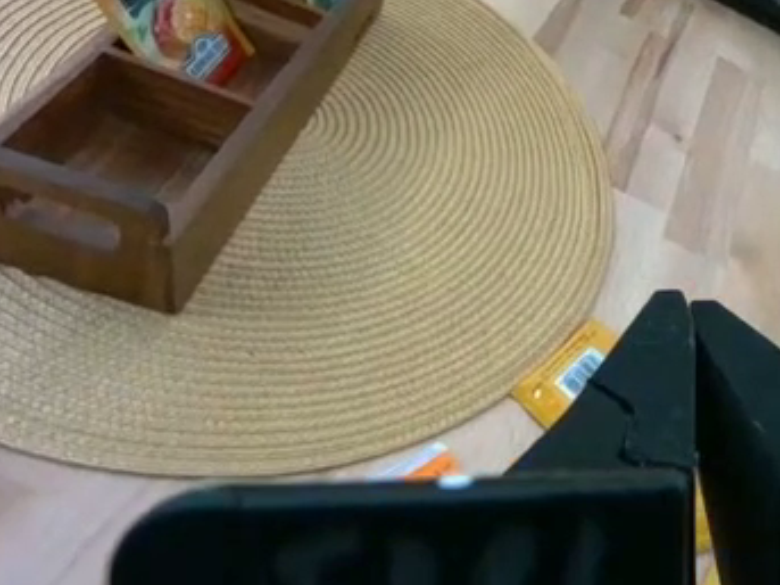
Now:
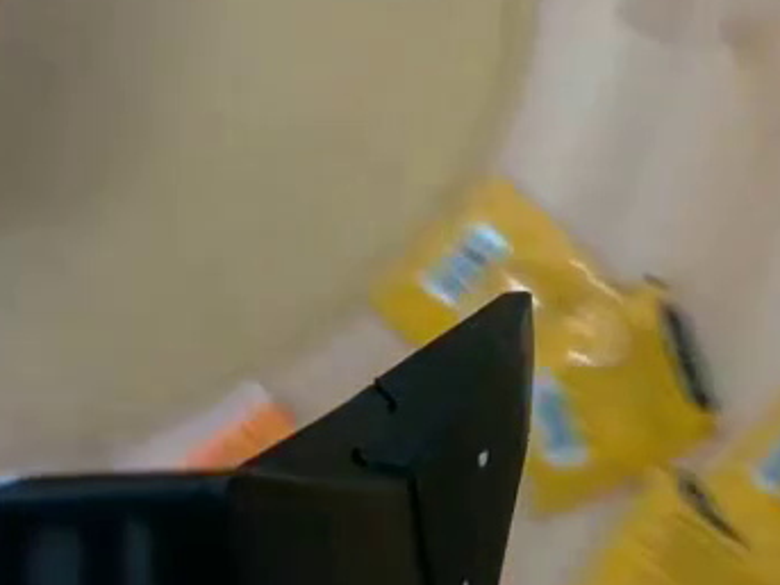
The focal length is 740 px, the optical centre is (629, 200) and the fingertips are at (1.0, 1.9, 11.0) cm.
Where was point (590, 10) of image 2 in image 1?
[647, 229]
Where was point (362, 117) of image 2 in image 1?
[507, 276]
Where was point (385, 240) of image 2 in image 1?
[522, 355]
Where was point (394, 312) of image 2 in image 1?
[528, 400]
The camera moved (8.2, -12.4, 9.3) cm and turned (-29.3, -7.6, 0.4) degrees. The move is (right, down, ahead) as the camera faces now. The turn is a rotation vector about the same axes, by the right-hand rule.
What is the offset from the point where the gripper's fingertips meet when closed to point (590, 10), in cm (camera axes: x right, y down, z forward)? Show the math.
In image 1: (647, 229)
Lens distortion: small
Corrected for the turn = (647, 229) rotated by (29.3, 7.6, -0.4) degrees = (756, -182)
Shift in y = -182 - 10 = -192 px
Pixels from centre = -182 - 200 = -382 px
Depth = (focal length · move down - pixels from centre · move ahead) / shift = (740 · (-12.4) - (-382) · 9.3) / (-192) = (-9176 - (-3552.6)) / (-192) = -5623.4 / (-192) = 29.3 cm
Right of the camera = (x - centre x) · depth / focal length = (590 - 629) · 29.3 / 740 = -1.5 cm
Down from the camera = (y - centre y) · depth / focal length = (10 - 200) · 29.3 / 740 = -7.5 cm
Offset = (right, down, depth) - fingertips = (-1.5, -7.5, 29.3) - (1.0, 1.9, 11.0) = (-2.5, -9.4, 18.3) cm
Would the fingertips close on that exact spot? no
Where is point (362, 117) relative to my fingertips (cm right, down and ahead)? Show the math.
In image 1: (507, 276)
Lens distortion: small
Corrected for the turn = (507, 276) rotated by (29.3, 7.6, -0.4) degrees = (602, -119)
Shift in x = 602 - 362 = 240 px
Pixels from centre = 602 - 629 = -27 px
Depth = (focal length · move right - pixels from centre · move ahead) / shift = (740 · 8.2 - (-27) · 9.3) / 240 = (6068 - (-251.1)) / 240 = 6319.1 / 240 = 26.3 cm
Right of the camera = (x - centre x) · depth / focal length = (362 - 629) · 26.3 / 740 = -9.5 cm
Down from the camera = (y - centre y) · depth / focal length = (117 - 200) · 26.3 / 740 = -2.9 cm
Offset = (right, down, depth) - fingertips = (-9.5, -2.9, 26.3) - (1.0, 1.9, 11.0) = (-10.5, -4.8, 15.3) cm
Would the fingertips close on that exact spot? no
